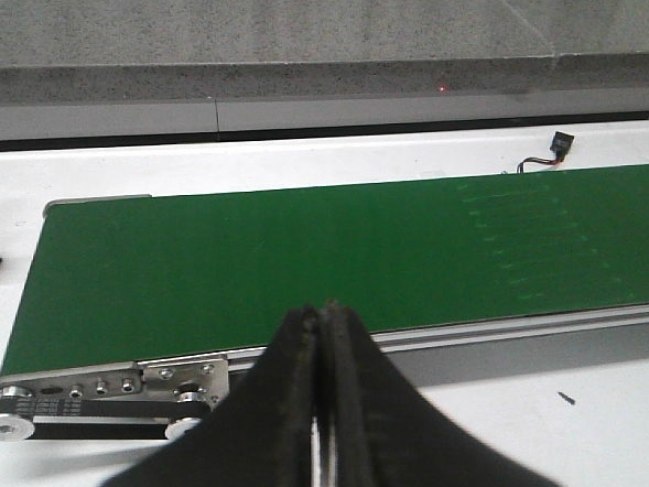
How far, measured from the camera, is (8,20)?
570 millimetres

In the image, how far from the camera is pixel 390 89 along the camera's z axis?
0.584 m

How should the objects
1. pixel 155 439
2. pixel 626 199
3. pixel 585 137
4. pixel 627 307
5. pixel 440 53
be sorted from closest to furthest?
1. pixel 155 439
2. pixel 627 307
3. pixel 626 199
4. pixel 440 53
5. pixel 585 137

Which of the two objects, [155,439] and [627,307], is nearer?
[155,439]

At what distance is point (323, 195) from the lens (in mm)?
437

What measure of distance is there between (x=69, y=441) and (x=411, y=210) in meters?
0.288

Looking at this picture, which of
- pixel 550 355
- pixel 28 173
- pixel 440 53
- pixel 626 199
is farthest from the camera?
pixel 440 53

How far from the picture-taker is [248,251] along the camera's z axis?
15.29 inches

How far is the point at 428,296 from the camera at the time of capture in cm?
36.8

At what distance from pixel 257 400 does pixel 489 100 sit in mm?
623

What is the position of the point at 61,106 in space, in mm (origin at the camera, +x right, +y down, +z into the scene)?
(-266, -139, 542)

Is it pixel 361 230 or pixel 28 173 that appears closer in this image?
pixel 361 230

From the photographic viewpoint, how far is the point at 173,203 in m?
0.420

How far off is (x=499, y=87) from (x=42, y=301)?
19.83 inches

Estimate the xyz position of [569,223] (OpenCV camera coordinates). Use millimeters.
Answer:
(191, -16, 427)

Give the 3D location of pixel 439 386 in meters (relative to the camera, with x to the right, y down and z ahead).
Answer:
(0.083, 0.104, 0.401)

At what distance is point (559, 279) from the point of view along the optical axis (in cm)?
38.5

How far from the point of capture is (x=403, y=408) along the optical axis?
7.4 cm

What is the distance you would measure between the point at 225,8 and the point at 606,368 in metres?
0.543

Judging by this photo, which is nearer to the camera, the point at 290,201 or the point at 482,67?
the point at 290,201

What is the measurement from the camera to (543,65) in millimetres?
595

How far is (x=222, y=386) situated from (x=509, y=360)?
21.9 centimetres

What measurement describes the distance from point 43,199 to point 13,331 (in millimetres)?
220
